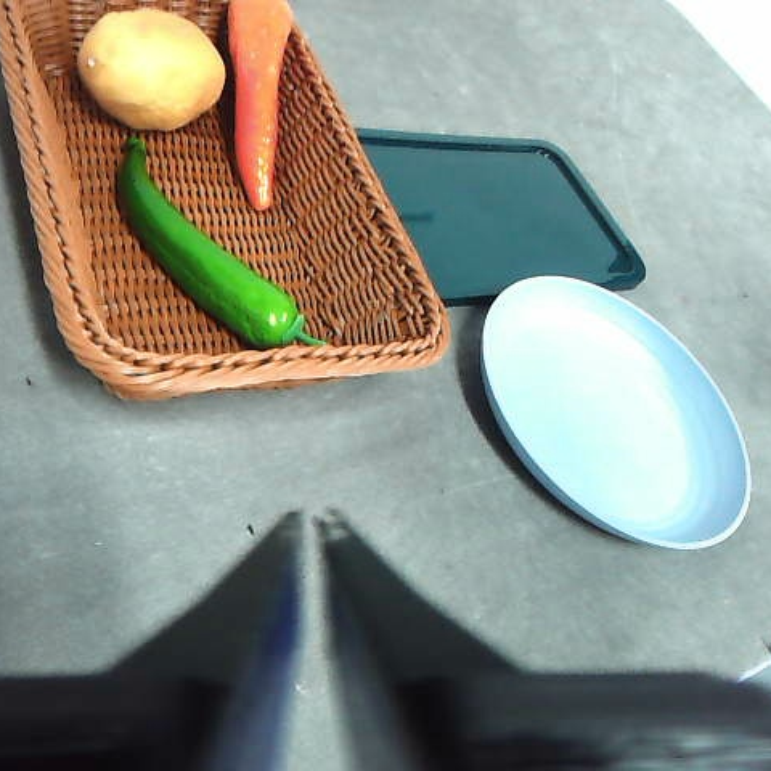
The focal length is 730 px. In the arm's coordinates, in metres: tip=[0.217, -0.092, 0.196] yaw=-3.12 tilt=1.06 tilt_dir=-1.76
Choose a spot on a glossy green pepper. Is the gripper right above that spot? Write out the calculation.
Glossy green pepper: pixel (201, 254)
Going straight down, the gripper lands at: (132, 753)
Offset right in the image ≈ -0.007 m, ignoring height (the point only appears right of the landing spot because of the viewpoint)
Offset up in the image ≈ 0.224 m
Image right, in the arm's axes = (cos(yaw), sin(yaw)) = (cos(-3.12), sin(-3.12)) = (-1.000, -0.022)
Image up, in the arm's axes = (-sin(yaw), cos(yaw)) = (0.022, -1.000)
Move = offset right × image right + offset up × image up = -0.007 × (-1.000, -0.022) + 0.224 × (0.022, -1.000) = (0.012, -0.224) m
New position = tip + move = (0.217, -0.092) + (0.012, -0.224) = (0.229, -0.316) m
Length of the move = √(0.012² + (-0.224)²) = 0.224 m
Lined up (within 0.02 m)? 0.224 ≥ 0.02, so no
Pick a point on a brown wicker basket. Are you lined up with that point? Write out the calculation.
Brown wicker basket: pixel (66, 241)
Going straight down, the gripper lands at: (132, 753)
Offset right in the image ≈ -0.068 m
Offset up in the image ≈ 0.187 m
Image right, in the arm's axes = (cos(yaw), sin(yaw)) = (cos(-3.12), sin(-3.12)) = (-1.000, -0.022)
Image up, in the arm's axes = (-sin(yaw), cos(yaw)) = (0.022, -1.000)
Move = offset right × image right + offset up × image up = -0.068 × (-1.000, -0.022) + 0.187 × (0.022, -1.000) = (0.072, -0.186) m
New position = tip + move = (0.217, -0.092) + (0.072, -0.186) = (0.289, -0.278) m
Length of the move = √(0.072² + (-0.186)²) = 0.199 m
Lined up (within 0.02 m)? 0.199 ≥ 0.02, so no
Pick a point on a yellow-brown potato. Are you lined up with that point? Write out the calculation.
Yellow-brown potato: pixel (153, 68)
Going straight down, the gripper lands at: (132, 753)
Offset right in the image ≈ -0.051 m, ignoring height (the point only appears right of the landing spot because of the viewpoint)
Offset up in the image ≈ 0.320 m
Image right, in the arm's axes = (cos(yaw), sin(yaw)) = (cos(-3.12), sin(-3.12)) = (-1.000, -0.022)
Image up, in the arm's axes = (-sin(yaw), cos(yaw)) = (0.022, -1.000)
Move = offset right × image right + offset up × image up = -0.051 × (-1.000, -0.022) + 0.320 × (0.022, -1.000) = (0.058, -0.319) m
New position = tip + move = (0.217, -0.092) + (0.058, -0.319) = (0.275, -0.411) m
Length of the move = √(0.058² + (-0.319)²) = 0.324 m
Lined up (within 0.02 m)? 0.324 ≥ 0.02, so no
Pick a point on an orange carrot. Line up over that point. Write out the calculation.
Orange carrot: pixel (257, 93)
Going straight down, the gripper lands at: (132, 753)
Offset right in the image ≈ 0.009 m
Offset up in the image ≈ 0.347 m
Image right, in the arm's axes = (cos(yaw), sin(yaw)) = (cos(-3.12), sin(-3.12)) = (-1.000, -0.022)
Image up, in the arm's axes = (-sin(yaw), cos(yaw)) = (0.022, -1.000)
Move = offset right × image right + offset up × image up = 0.009 × (-1.000, -0.022) + 0.347 × (0.022, -1.000) = (-0.001, -0.347) m
New position = tip + move = (0.217, -0.092) + (-0.001, -0.347) = (0.216, -0.439) m
Length of the move = √((-0.001)² + (-0.347)²) = 0.347 m
Already lined up (within 0.02 m)? 0.347 ≥ 0.02, so no
